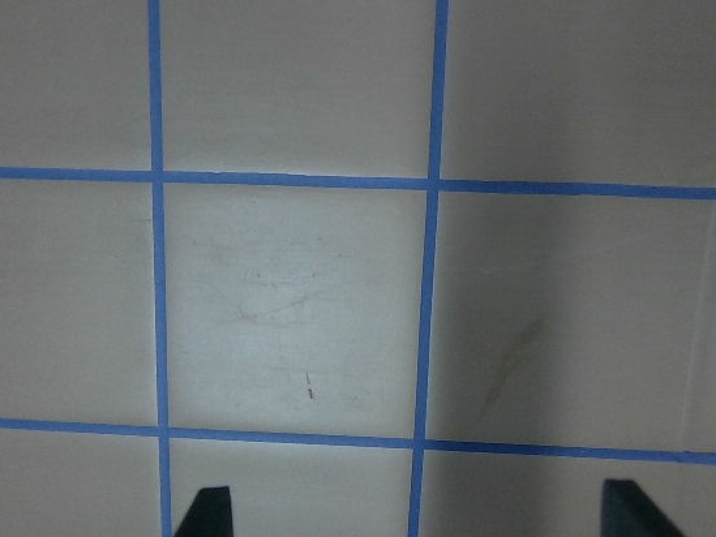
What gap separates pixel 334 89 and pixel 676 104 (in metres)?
0.282

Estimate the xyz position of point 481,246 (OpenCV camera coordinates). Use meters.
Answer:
(0.108, -0.019, 0.524)

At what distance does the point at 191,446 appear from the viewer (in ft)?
1.868

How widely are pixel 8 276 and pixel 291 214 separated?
0.266 m

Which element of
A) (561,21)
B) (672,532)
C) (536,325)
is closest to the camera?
(672,532)

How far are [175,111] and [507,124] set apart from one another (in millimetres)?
282

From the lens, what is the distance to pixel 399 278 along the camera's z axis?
53.3cm

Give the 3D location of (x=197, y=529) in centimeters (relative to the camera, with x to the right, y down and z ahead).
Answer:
(-3.3, 5.3, 12.3)

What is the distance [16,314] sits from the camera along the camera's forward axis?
55.8 centimetres

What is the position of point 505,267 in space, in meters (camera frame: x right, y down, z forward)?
(0.129, -0.001, 0.526)

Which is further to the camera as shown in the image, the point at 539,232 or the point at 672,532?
the point at 539,232

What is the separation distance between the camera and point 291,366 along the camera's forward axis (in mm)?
552

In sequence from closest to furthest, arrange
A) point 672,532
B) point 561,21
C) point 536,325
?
point 672,532, point 561,21, point 536,325

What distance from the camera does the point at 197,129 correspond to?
523mm

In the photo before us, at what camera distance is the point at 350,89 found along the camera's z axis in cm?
51.0

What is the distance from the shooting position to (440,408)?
1.804ft

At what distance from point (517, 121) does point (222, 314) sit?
30.6 cm

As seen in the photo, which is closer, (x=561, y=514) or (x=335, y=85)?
(x=335, y=85)

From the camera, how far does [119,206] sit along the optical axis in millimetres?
537

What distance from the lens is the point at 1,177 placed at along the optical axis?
0.539 m

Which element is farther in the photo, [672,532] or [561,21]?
[561,21]

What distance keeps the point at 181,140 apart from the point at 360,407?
28.5 cm

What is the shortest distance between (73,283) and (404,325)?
11.88 inches
